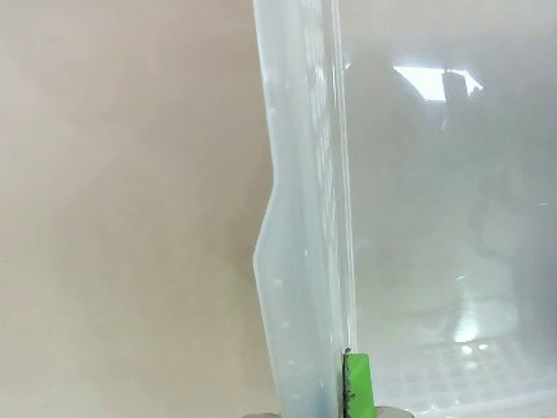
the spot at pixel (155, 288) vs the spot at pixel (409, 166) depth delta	4.4 cm
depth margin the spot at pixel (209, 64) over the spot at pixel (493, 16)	2.5 cm
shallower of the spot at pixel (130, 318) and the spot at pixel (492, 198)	the spot at pixel (492, 198)
